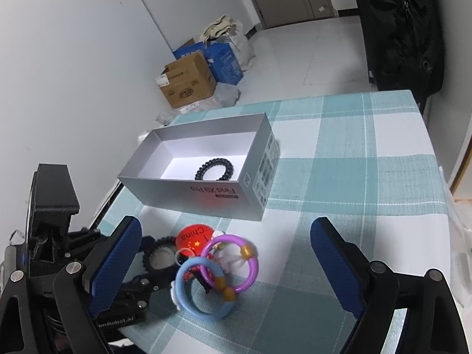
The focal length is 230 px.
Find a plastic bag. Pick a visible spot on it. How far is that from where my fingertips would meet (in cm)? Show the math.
Where the fingertips would meet: pixel (228, 218), depth ≈ 12.9 cm
Plastic bag: pixel (225, 95), depth ≈ 121.7 cm
Ahead = object depth - fingertip depth = 121.7 - 12.9 = 108.8 cm
Right of the fingertips ≈ -0.6 cm
Down from the fingertips ≈ -35.9 cm
Total distance = √(ahead² + right² + down²) = √(108.8² + (-0.6)² + (-35.9)²) = 114.6 cm
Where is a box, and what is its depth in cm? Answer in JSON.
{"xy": [160, 172], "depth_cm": 33.6}
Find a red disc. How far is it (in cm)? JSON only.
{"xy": [193, 238], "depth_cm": 22.5}
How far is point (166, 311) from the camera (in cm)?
17.6
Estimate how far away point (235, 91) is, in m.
1.266
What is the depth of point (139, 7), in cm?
107.1
